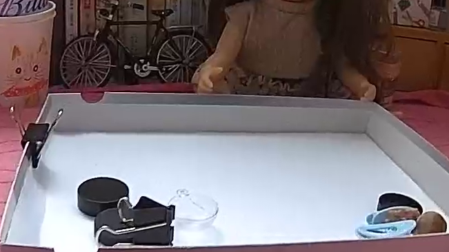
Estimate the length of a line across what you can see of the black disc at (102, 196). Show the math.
Actual size ≈ 3.1 cm
Edge pixels: (77, 196), (127, 196)
Size in the image = 127 - 77 = 50 px
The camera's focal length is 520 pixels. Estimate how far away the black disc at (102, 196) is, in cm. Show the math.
Depth = focal length · actual size / size in the image = 520 · 3.1 / 50 = 32.2 cm
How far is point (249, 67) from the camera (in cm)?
51.2
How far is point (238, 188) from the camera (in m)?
0.362
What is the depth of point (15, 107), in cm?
49.6
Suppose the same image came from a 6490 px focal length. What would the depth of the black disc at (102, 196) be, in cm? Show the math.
Depth = focal length · actual size / size in the image = 6490 · 3.1 / 50 = 402.4 cm
